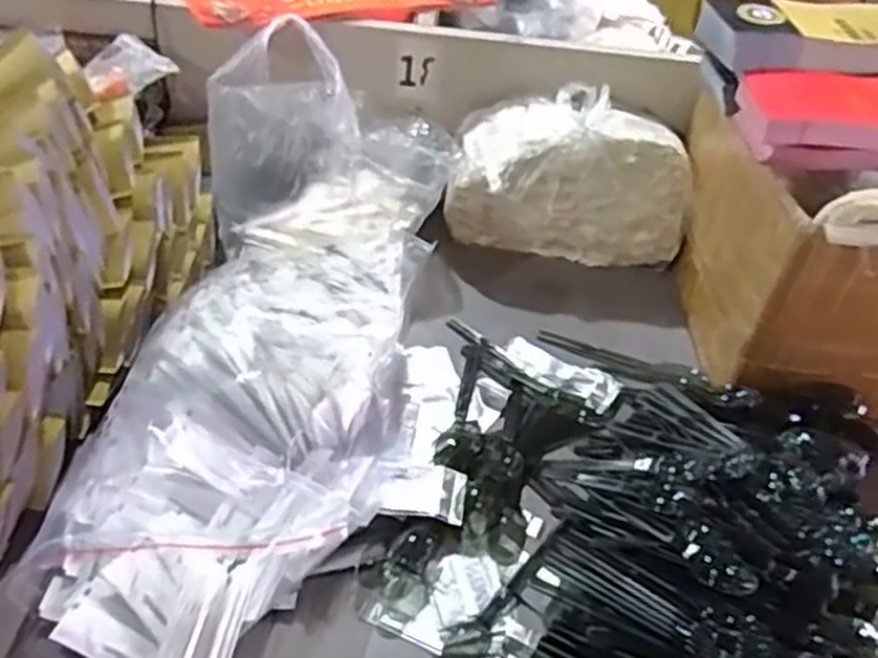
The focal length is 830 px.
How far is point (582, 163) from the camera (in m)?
0.855
